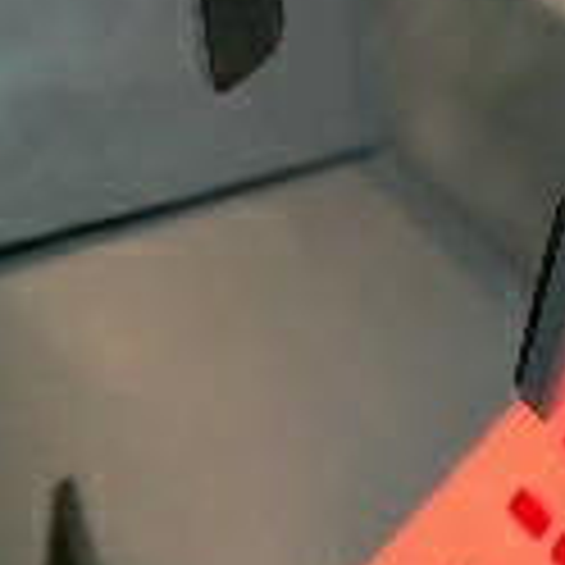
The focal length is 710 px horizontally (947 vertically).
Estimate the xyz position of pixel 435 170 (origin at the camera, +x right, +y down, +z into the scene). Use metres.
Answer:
(0.131, -0.071, 0.602)

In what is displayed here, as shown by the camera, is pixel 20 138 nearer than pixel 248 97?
Yes

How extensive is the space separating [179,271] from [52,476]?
143 millimetres

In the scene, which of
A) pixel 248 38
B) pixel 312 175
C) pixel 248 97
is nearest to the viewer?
pixel 248 38

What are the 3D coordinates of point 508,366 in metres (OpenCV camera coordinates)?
(0.158, 0.044, 0.484)

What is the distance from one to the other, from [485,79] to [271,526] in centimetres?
35.7

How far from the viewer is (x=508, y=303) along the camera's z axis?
53.8 cm

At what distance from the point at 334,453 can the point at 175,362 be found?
0.09 meters

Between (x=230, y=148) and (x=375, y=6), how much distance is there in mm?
198

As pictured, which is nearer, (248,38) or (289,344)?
(248,38)

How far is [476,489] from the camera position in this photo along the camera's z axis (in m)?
0.32

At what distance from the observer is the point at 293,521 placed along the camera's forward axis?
34.7 cm

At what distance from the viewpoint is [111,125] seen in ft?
1.47

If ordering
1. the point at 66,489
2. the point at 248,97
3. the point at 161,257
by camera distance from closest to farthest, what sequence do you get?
the point at 66,489 → the point at 161,257 → the point at 248,97

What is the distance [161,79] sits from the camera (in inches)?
18.82

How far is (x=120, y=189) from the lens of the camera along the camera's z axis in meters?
0.45

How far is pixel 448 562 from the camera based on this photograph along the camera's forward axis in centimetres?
29.0

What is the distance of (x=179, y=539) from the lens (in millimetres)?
321

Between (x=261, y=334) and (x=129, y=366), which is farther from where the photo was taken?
(x=261, y=334)

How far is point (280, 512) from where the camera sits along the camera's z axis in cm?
34.7

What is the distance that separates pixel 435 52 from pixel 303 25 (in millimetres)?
113

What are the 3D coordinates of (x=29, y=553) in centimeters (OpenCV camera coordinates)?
(-10.3, 8.3, 29.6)

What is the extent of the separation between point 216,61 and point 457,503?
215 millimetres
